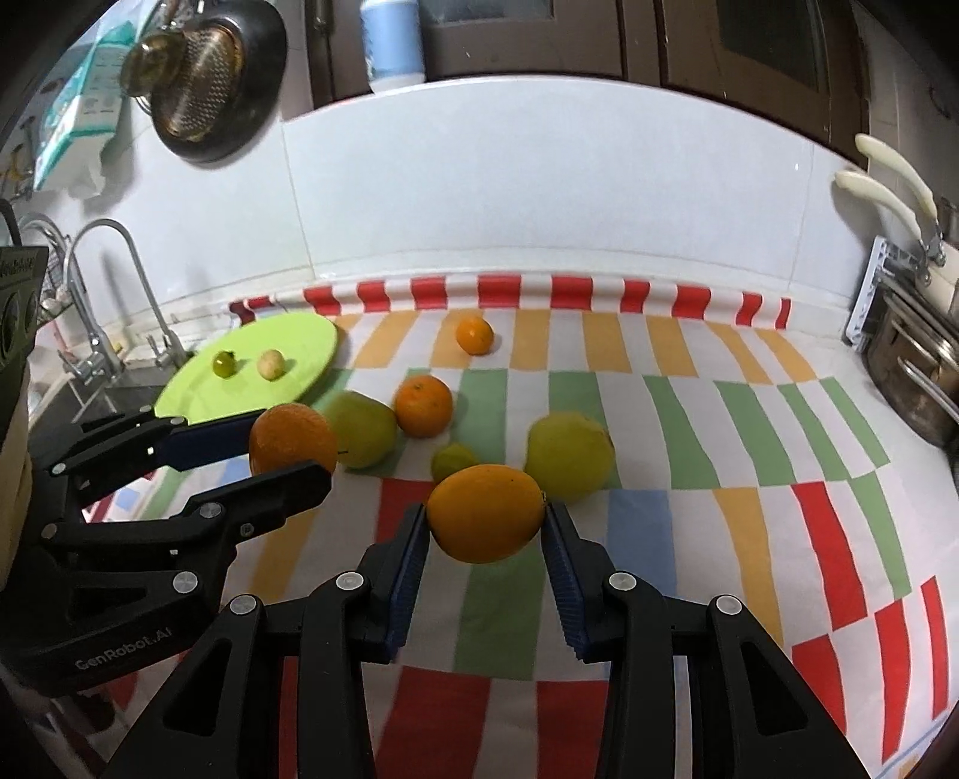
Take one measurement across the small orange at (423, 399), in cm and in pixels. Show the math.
Real span ≈ 4.1 cm
Edge pixels: (423, 375), (423, 437)
Span in the image = 437 - 375 = 62 px
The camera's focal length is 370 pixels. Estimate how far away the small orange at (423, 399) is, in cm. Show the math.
Distance = focal length * real span / span in the image = 370 * 4.1 / 62 = 24.5 cm
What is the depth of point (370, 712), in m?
0.120
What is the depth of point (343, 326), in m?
0.382
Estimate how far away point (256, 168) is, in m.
0.298
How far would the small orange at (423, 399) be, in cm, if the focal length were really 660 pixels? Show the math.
Distance = focal length * real span / span in the image = 660 * 4.1 / 62 = 43.6 cm
